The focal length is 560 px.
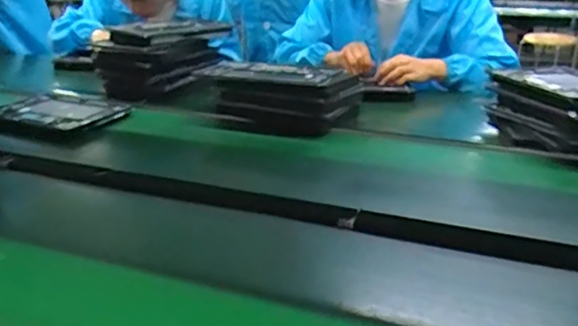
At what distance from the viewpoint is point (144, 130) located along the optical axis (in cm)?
106.6

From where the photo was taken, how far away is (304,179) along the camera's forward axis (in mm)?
942

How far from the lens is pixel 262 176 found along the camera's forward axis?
0.98m

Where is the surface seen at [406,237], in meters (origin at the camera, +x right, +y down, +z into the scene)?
(0.140, 0.089, 0.666)

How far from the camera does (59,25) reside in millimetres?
1559

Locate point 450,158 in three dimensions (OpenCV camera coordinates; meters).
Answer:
(0.260, -0.007, 0.898)

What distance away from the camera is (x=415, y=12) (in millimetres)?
1370

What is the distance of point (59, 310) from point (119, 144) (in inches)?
18.58

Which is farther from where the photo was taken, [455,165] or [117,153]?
[117,153]

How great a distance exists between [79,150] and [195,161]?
210mm

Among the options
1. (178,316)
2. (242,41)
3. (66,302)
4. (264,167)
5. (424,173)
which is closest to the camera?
(178,316)

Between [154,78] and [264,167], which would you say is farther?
[154,78]

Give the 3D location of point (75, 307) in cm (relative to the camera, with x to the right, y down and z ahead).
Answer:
(-23.5, 15.9, 61.5)

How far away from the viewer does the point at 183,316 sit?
53.9cm

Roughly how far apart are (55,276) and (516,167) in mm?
674

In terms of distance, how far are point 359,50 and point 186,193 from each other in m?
0.64

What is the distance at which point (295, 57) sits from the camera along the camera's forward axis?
1.37 m

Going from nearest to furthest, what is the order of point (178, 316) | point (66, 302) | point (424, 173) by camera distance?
1. point (178, 316)
2. point (66, 302)
3. point (424, 173)

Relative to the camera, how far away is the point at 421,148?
93.2 centimetres

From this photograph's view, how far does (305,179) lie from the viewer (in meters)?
0.94

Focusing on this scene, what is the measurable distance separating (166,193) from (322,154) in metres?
0.28

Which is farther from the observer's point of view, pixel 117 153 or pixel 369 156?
pixel 117 153

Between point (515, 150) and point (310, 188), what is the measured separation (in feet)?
1.12
